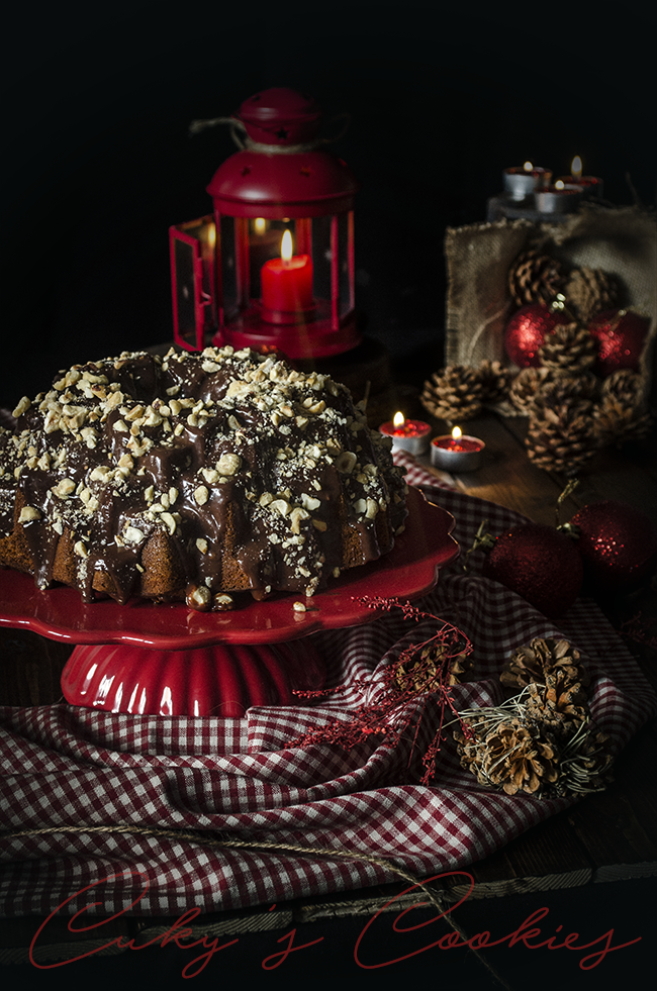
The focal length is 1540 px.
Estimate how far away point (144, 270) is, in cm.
134.2
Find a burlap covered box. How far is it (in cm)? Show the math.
Position in the image: (558, 240)
Endpoints: (447, 297), (655, 244)
Span in the image = √((655 − 447)² + (297 − 244)²) = 215 px
Physical span ≈ 18.4 cm
Depth = focal length × physical span ÷ span in the image = 1540 × 18.4 ÷ 215 = 131.8 cm
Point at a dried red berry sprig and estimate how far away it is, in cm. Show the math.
Position in the image: (403, 691)
Endpoints: (347, 750), (454, 626)
Span in the image = √((454 − 347)² + (750 − 626)²) = 164 px
Physical span ≈ 9.0 cm
Depth = focal length × physical span ÷ span in the image = 1540 × 9.0 ÷ 164 = 84.5 cm
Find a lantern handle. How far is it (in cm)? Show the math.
Position in the image: (263, 145)
Endpoints: (188, 131), (344, 135)
Span in the image = √((344 − 188)² + (135 − 131)²) = 156 px
Physical span ≈ 12.2 cm
Depth = focal length × physical span ÷ span in the image = 1540 × 12.2 ÷ 156 = 120.4 cm
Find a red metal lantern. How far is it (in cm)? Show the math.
Position in the image: (271, 241)
Endpoints: (257, 349), (293, 90)
Span in the image = √((293 − 257)² + (349 − 90)²) = 261 px
Physical span ≈ 21.2 cm
Depth = focal length × physical span ÷ span in the image = 1540 × 21.2 ÷ 261 = 125.1 cm
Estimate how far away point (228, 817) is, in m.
0.797
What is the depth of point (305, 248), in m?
1.279
